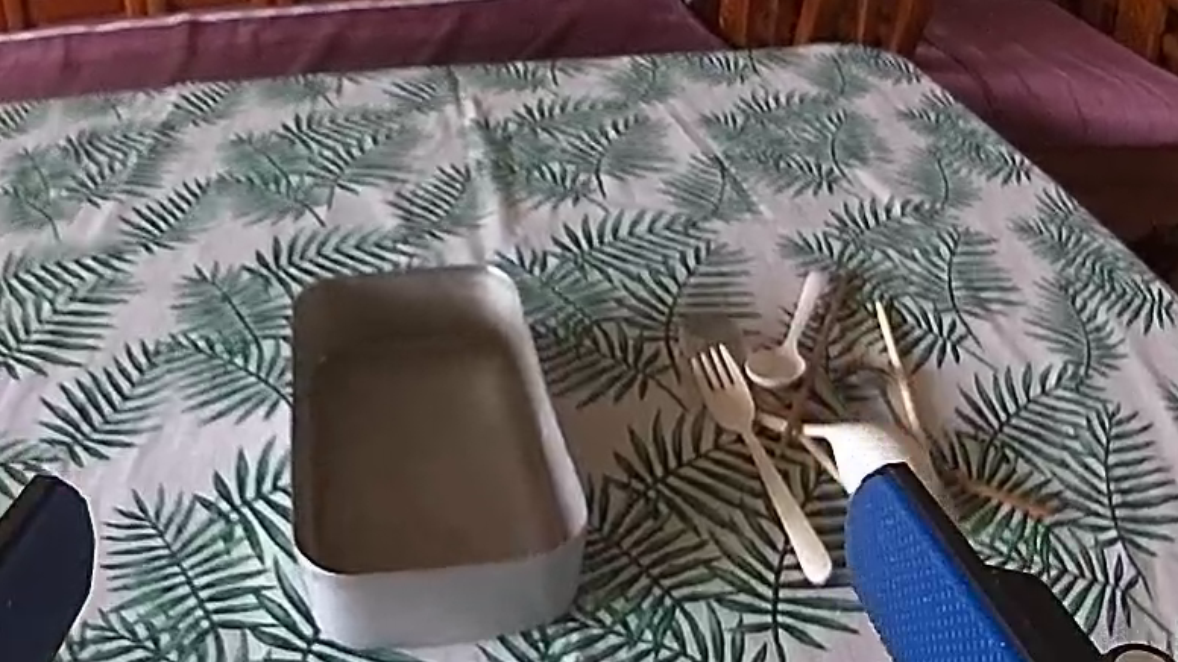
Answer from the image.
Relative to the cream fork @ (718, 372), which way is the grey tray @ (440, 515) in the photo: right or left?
left
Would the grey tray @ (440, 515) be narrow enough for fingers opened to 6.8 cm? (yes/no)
no
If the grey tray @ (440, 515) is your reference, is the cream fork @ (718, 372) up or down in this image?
up
